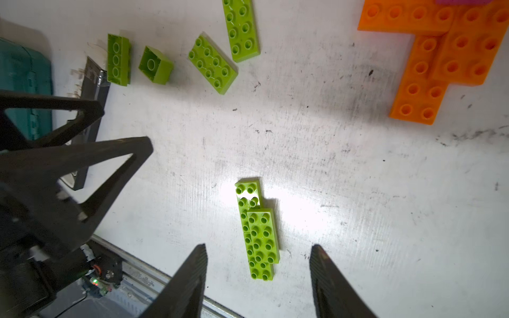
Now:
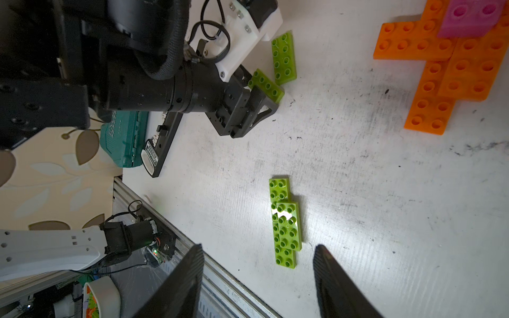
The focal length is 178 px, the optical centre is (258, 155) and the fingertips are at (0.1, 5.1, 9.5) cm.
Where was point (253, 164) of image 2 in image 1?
[213, 165]
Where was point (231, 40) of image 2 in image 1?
out of view
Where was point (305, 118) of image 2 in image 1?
[274, 106]
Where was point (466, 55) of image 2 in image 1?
[467, 29]
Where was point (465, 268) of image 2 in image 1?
[443, 258]
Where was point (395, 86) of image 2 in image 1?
[380, 66]
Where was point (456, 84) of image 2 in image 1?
[453, 65]
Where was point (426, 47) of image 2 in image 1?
[424, 16]
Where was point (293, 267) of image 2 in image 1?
[271, 279]
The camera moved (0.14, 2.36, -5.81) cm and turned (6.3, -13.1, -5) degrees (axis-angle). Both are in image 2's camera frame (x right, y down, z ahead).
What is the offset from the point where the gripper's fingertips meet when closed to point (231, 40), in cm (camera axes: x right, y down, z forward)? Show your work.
In image 1: out of view, so can't triangulate
Estimated depth: about 19.3 cm
Right of the camera: about -3.0 cm
Down from the camera: about -11.7 cm
From the fingertips = (right, down, depth) - fingertips = (-3.0, -11.7, 19.3) - (0.1, 5.1, 9.5) = (-3.1, -16.8, 9.8) cm
Between the fingers? no
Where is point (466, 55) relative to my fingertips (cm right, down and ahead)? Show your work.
In image 1: (467, 29)
Lens distortion: small
Without the rotation = (467, 29) rotated by (-6.3, 13.1, 5) degrees = (590, 40)
Shift in x = 590 - 466 = 124 px
Pixels from centre = 590 - 258 = 332 px
Depth = (focal length * move right - pixels from centre * move ahead) / shift = (178 * 0.14 - 332 * (-5.81)) / 124 = (24.92 - (-1928.92)) / 124 = 1953.84 / 124 = 15.8 cm
Right of the camera: about 18.5 cm
Down from the camera: about -8.3 cm
From the fingertips = (right, down, depth) - fingertips = (18.5, -8.3, 15.8) - (0.1, 5.1, 9.5) = (18.4, -13.4, 6.3) cm
Between the fingers? no
